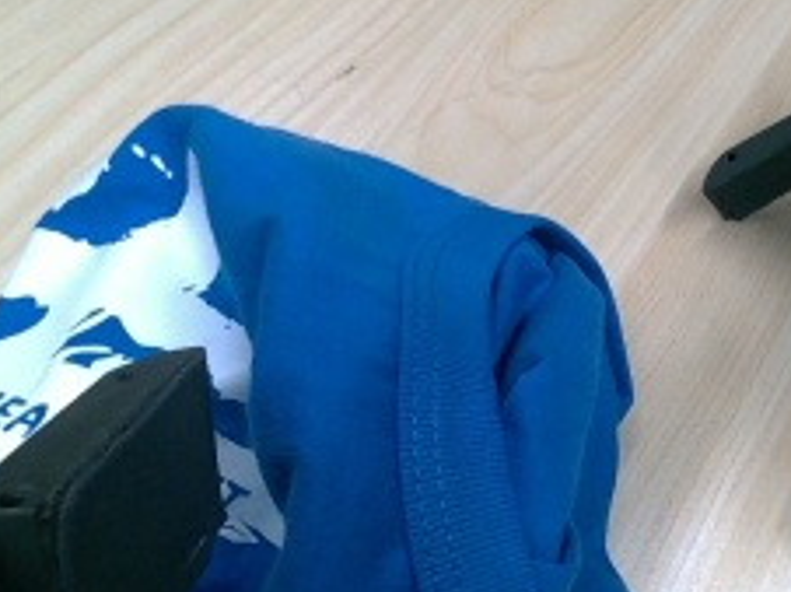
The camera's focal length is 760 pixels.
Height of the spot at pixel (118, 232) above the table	3.1 cm
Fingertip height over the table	7.5 cm
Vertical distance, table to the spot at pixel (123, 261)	3.3 cm
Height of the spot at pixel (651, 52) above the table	0.0 cm
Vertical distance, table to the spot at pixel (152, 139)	3.7 cm
